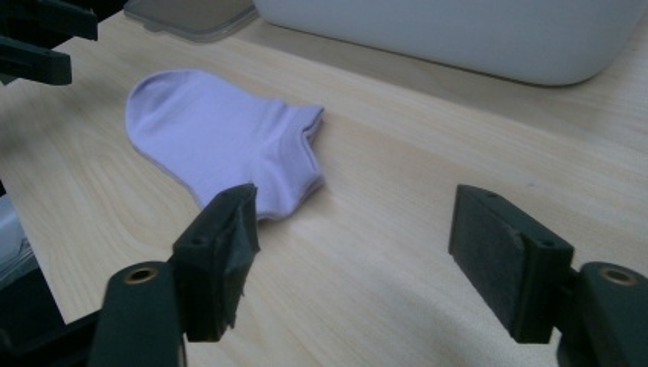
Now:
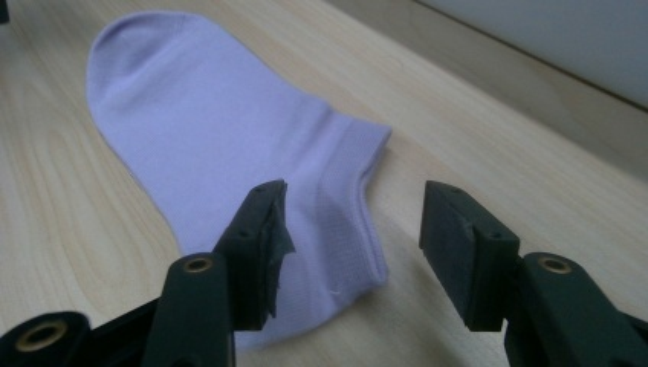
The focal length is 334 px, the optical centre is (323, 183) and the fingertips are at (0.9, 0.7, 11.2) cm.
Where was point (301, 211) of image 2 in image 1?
[270, 159]
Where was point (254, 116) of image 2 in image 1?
[238, 118]
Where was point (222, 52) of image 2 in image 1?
[214, 88]
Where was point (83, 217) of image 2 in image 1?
[128, 197]
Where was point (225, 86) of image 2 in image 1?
[218, 106]
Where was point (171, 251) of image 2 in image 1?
[190, 204]
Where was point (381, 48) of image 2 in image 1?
[319, 70]
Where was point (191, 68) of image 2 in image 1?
[195, 101]
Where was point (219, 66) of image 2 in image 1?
[213, 96]
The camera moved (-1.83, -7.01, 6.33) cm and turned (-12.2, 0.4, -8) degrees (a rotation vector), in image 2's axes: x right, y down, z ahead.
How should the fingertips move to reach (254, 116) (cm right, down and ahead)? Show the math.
Same point in image 1: (238, 118)
Lens distortion: small
Corrected for the turn = (238, 118) rotated by (12.2, -0.4, 8) degrees = (245, 27)
Parallax in y = 27 − 116 = -89 px
Pixels from centre = 27 − 183 = -156 px
Depth = (focal length × move down − pixels from centre × move ahead) / parallax = (334 × (-7.01) − (-156) × 6.33) / (-89) = (-2341.34 − (-987.48)) / (-89) = -1353.86 / (-89) = 15.2 cm
Right of the camera = (x − centre x) × depth / focal length = (254 − 323) × 15.2 / 334 = -3.1 cm
Down from the camera = (y − centre y) × depth / focal length = (116 − 183) × 15.2 / 334 = -3.0 cm
Offset = (right, down, depth) − fingertips = (-3.1, -3.0, 15.2) − (0.9, 0.7, 11.2) = (-4.0, -3.7, 4.0) cm
Between the fingers? no
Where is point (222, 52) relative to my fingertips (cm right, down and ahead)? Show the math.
Same point in image 1: (214, 88)
Lens distortion: small
Corrected for the turn = (214, 88) rotated by (12.2, -0.4, 8) degrees = (222, -12)
Parallax in y = -12 − 52 = -64 px
Pixels from centre = -12 − 183 = -195 px
Depth = (focal length × move down − pixels from centre × move ahead) / parallax = (334 × (-7.01) − (-195) × 6.33) / (-64) = (-2341.34 − (-1234.35)) / (-64) = -1106.99 / (-64) = 17.3 cm
Right of the camera = (x − centre x) × depth / focal length = (222 − 323) × 17.3 / 334 = -5.2 cm
Down from the camera = (y − centre y) × depth / focal length = (52 − 183) × 17.3 / 334 = -6.8 cm
Offset = (right, down, depth) − fingertips = (-5.2, -6.8, 17.3) − (0.9, 0.7, 11.2) = (-6.1, -7.5, 6.1) cm
Between the fingers? no
